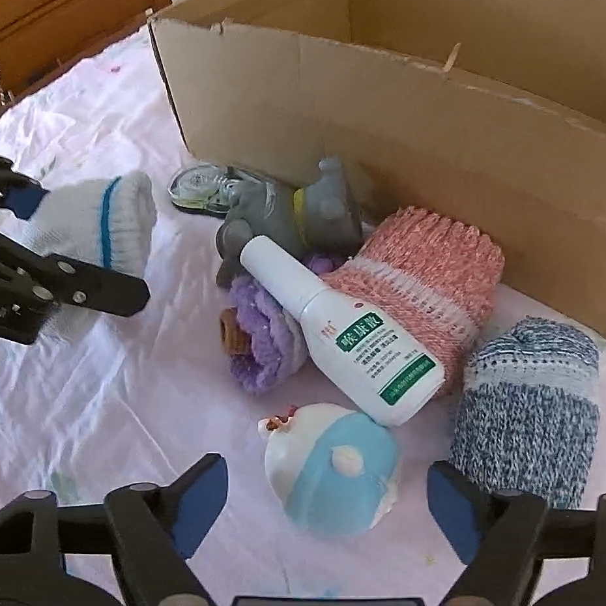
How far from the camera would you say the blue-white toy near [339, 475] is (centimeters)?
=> 14.6
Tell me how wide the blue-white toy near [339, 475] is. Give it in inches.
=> 1.7
